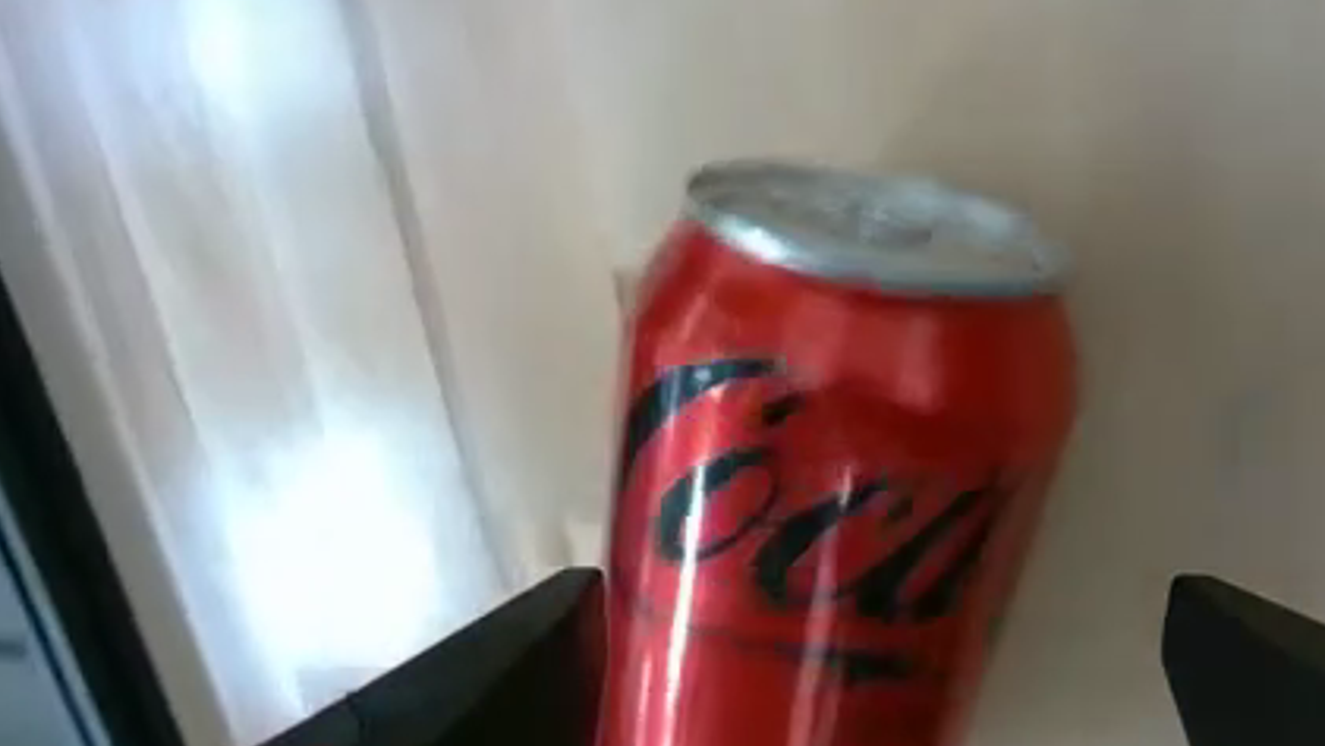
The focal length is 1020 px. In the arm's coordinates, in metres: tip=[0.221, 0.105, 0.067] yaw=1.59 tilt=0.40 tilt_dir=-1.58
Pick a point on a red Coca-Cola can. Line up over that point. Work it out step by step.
Red Coca-Cola can: at (819, 571)
Where the gripper would land: (910, 584)
Error right in the picture ≈ -0.008 m
Error up in the picture ≈ 0.003 m
Picture right, in the arm's axes = (cos(yaw), sin(yaw)) = (cos(1.59), sin(1.59)) = (-0.019, 1.000)
Picture up, in the arm's axes = (-sin(yaw), cos(yaw)) = (-1.000, -0.019)
Move = error right × picture right + error up × picture up = -0.008 × (-0.019, 1.000) + 0.003 × (-1.000, -0.019) = (-0.003, -0.008) m
Goal = tip + move = (0.221, 0.105) + (-0.003, -0.008) = (0.218, 0.097) m
Distance to move = √((-0.003)² + (-0.008)²) = 0.009 m
Already lined up (within 0.02 m)? 0.009 < 0.02, so yes
